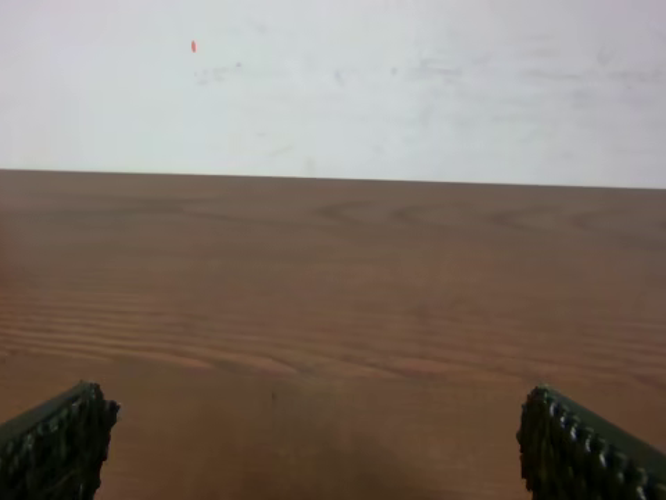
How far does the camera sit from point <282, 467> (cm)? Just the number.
25.5
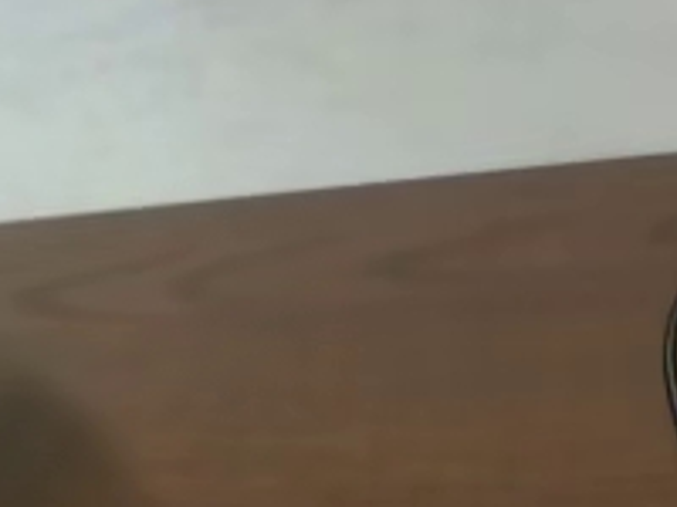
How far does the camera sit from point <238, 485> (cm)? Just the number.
39.8
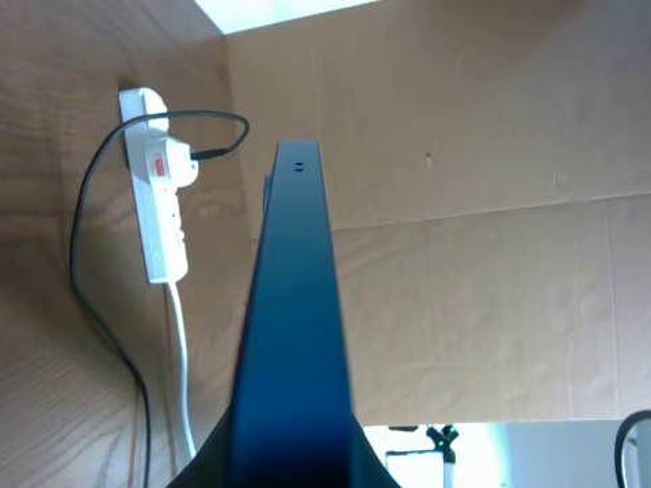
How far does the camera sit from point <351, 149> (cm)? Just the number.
84.3
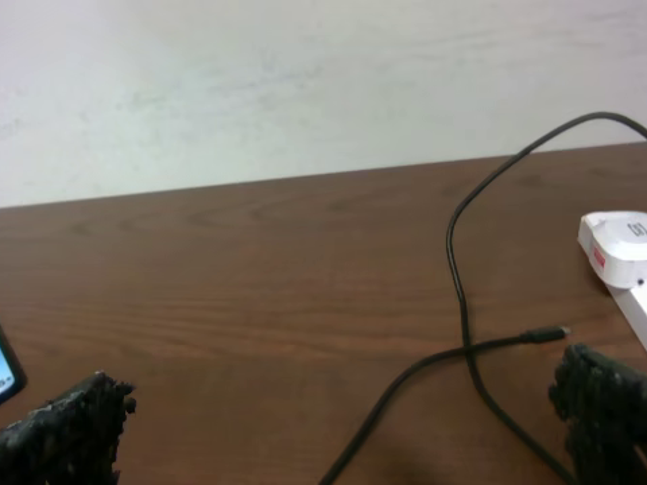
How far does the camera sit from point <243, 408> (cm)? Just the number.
30.0
